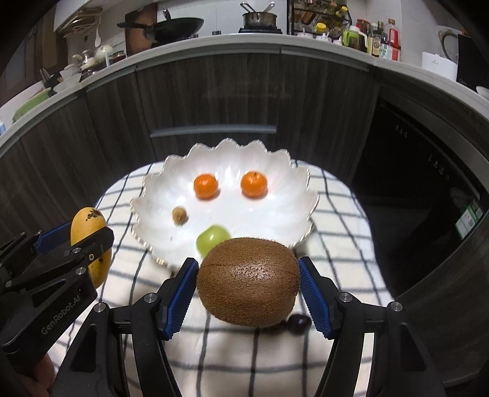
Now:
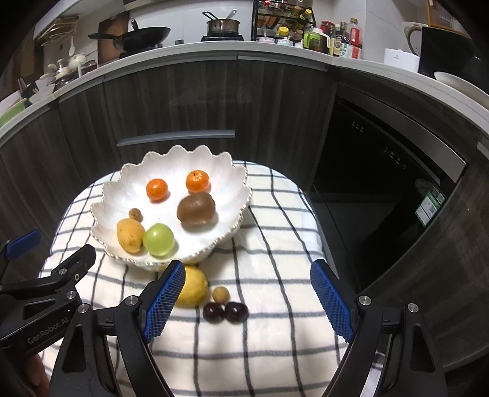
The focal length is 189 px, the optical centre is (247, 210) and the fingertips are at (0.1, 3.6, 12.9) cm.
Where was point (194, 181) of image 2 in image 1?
[250, 180]
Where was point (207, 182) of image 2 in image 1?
[266, 182]
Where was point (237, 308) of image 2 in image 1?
[303, 320]
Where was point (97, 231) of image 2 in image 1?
[139, 230]
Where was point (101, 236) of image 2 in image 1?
[145, 236]
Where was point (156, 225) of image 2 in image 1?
[213, 227]
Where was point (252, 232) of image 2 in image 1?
[312, 238]
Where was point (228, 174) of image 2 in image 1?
[286, 174]
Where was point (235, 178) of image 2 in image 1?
[295, 179]
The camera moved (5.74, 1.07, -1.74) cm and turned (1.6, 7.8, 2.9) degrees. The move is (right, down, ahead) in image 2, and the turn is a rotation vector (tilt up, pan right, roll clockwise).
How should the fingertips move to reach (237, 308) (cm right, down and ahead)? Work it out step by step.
In image 1: (303, 320)
Lens distortion: too large to triangulate
Estimated depth ≈ 20.5 cm
Right of the camera ≈ -1.1 cm
Down from the camera ≈ 11.8 cm
Offset = (right, down, depth) - fingertips = (-1.1, 11.8, 20.5) - (0.1, 3.6, 12.9) = (-1.2, 8.2, 7.6) cm
Between the fingers? no
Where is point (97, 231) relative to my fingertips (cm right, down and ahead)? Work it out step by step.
In image 1: (139, 230)
Lens distortion: too large to triangulate
Estimated depth ≈ 22.3 cm
Right of the camera ≈ -23.2 cm
Down from the camera ≈ 3.3 cm
Offset = (right, down, depth) - fingertips = (-23.2, 3.3, 22.3) - (0.1, 3.6, 12.9) = (-23.3, -0.3, 9.4) cm
Between the fingers? no
